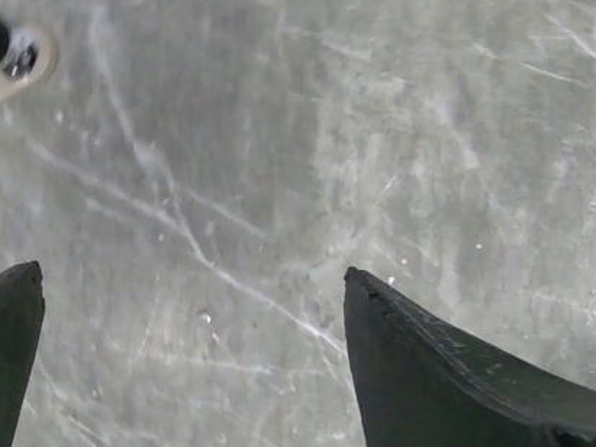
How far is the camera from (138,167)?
347mm

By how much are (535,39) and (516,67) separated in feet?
0.049

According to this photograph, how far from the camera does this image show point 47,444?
1.197 ft

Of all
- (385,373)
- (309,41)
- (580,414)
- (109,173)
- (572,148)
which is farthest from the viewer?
(109,173)

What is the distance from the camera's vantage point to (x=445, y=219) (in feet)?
1.042

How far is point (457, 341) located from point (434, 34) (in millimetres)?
243

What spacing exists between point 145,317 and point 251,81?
144 millimetres

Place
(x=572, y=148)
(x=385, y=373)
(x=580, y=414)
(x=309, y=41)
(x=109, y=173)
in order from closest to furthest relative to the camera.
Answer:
1. (x=580, y=414)
2. (x=385, y=373)
3. (x=572, y=148)
4. (x=309, y=41)
5. (x=109, y=173)

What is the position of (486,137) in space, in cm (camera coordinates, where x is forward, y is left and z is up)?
(31.2, -8.9, 4.2)

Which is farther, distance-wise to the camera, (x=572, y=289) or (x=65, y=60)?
(x=65, y=60)

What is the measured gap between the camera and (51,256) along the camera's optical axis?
360mm

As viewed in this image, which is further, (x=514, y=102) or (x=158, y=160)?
(x=158, y=160)

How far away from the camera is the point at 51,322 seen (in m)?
0.361

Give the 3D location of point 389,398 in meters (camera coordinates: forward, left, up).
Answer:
(0.115, -0.016, -0.031)

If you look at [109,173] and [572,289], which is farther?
[109,173]

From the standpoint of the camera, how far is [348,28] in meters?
0.322

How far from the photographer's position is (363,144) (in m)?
0.323

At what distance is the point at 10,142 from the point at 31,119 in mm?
20

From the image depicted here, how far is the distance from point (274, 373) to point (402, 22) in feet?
0.629

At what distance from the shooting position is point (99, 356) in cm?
35.6

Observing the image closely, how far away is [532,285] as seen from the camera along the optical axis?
0.312 meters

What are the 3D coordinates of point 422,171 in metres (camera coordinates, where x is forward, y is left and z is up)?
(0.318, -0.060, 0.026)

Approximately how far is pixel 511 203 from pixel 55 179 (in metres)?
0.249
